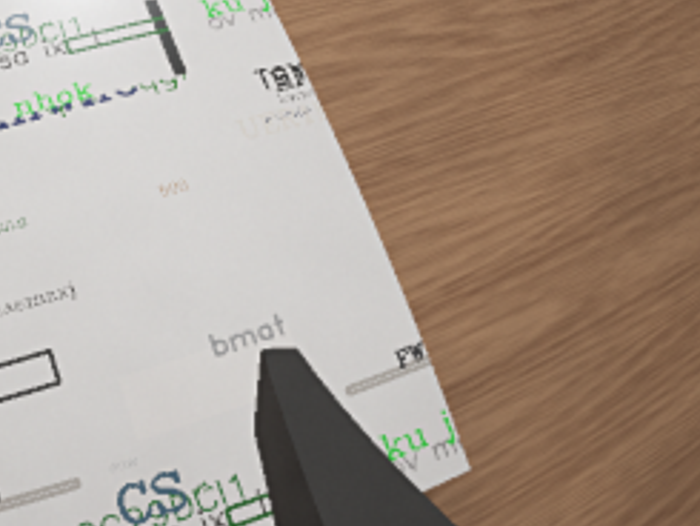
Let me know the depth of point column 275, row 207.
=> about 210 mm
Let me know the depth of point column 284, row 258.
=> about 206 mm
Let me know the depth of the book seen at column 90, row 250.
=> about 190 mm
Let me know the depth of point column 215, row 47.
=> about 220 mm
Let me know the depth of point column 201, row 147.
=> about 209 mm
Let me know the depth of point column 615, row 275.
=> about 269 mm
